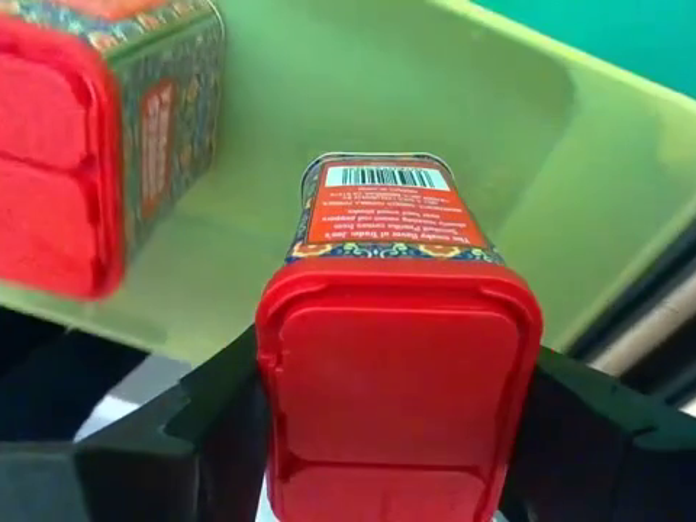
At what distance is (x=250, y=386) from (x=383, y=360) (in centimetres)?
2.2

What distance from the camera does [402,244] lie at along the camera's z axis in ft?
0.273

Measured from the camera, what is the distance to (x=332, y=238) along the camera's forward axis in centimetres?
8.5

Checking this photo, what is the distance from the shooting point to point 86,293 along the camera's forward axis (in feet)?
0.389

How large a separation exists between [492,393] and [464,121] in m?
0.114

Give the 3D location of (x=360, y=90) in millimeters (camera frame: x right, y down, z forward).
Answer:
(4, -59, 164)

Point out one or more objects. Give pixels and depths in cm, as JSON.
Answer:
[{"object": "red-lidded spice tin", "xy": [396, 379], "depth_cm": 7.9}]

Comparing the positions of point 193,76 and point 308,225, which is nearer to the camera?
point 308,225

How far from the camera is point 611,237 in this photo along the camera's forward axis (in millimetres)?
185

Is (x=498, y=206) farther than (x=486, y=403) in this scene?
Yes

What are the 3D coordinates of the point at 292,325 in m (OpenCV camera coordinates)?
(-0.009, 0.010, 0.074)

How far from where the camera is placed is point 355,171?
0.395ft

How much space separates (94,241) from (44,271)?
0.062ft

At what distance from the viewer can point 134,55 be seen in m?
0.099

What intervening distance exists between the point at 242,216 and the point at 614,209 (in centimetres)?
14.6

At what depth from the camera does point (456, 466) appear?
8.8 centimetres

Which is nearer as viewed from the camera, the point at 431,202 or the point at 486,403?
the point at 486,403

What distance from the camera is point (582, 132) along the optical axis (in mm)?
164
